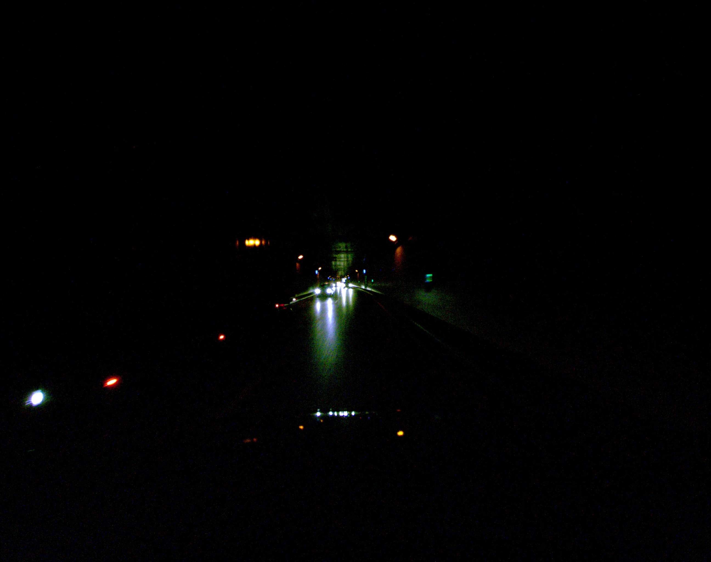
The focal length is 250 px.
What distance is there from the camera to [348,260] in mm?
35584

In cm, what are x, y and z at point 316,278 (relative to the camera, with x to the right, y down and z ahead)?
(-700, -98, 4277)

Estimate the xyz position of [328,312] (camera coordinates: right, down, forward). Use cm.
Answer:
(-155, 157, 1362)

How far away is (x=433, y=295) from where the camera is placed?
29.7ft

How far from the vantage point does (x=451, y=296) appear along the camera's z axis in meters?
7.30

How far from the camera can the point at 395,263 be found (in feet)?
57.6

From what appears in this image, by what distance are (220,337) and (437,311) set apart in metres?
6.81

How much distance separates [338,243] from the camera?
63.1 feet

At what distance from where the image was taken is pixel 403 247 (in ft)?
48.1

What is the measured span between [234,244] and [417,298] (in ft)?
28.8

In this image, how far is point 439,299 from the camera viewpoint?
8.47 meters

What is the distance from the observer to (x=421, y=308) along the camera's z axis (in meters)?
10.7

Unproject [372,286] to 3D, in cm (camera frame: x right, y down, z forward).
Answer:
(227, 38, 3535)

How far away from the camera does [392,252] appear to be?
1891 centimetres
